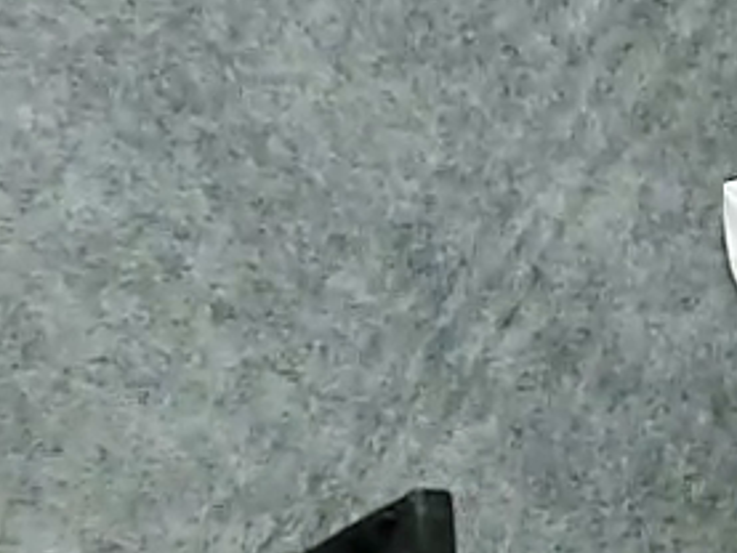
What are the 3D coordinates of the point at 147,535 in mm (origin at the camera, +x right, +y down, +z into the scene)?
(-39, 46, 218)

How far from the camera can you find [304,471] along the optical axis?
0.701ft

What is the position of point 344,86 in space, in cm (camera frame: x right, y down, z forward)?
(-0.4, -3.3, 21.4)

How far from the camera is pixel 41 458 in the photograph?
0.728 ft

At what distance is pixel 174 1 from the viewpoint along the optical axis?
0.22 meters

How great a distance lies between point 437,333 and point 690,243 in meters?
0.05

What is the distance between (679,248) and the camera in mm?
203

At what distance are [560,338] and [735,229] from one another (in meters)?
0.04

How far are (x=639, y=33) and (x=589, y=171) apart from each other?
2.5cm

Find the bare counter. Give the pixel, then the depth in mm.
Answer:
[81, 237], 221 mm

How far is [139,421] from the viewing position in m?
0.22

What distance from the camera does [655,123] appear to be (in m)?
0.20

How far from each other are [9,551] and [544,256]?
0.356 ft

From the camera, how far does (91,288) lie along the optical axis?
0.22m

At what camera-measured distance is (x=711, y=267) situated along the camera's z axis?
20.2cm
